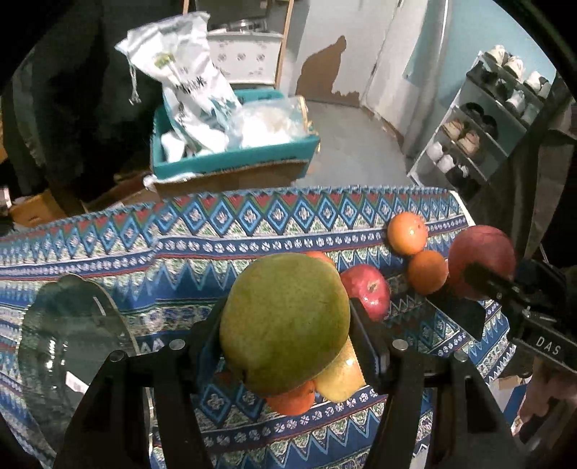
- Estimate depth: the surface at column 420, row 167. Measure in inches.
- about 40.1 in
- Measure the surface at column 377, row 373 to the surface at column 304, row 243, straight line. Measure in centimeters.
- about 23.0 cm
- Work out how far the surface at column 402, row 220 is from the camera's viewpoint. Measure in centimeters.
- about 29.0 cm
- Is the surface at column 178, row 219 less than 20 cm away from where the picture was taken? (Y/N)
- N
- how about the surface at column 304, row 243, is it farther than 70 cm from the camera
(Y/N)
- N
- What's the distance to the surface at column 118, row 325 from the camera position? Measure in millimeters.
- about 154 mm
